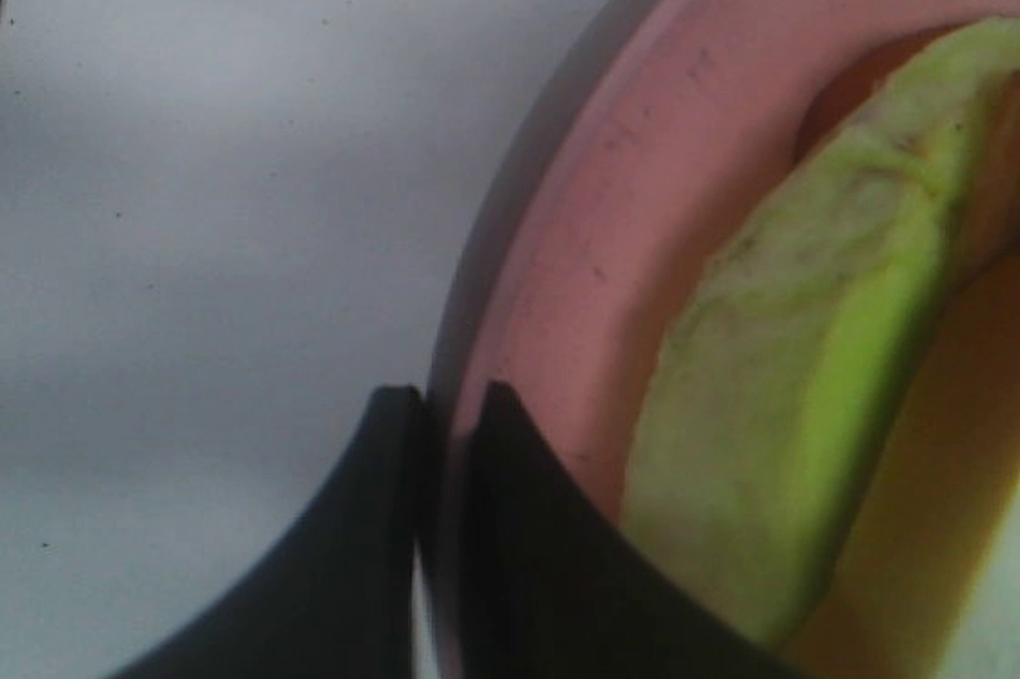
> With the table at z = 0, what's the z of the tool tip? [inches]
5
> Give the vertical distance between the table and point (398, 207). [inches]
0
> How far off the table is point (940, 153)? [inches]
6
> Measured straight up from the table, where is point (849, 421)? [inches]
6
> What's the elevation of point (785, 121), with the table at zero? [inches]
5
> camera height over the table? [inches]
9
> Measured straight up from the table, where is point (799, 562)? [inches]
6
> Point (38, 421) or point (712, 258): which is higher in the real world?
point (712, 258)
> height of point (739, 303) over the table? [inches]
6
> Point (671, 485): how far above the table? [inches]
6
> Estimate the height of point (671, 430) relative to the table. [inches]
6
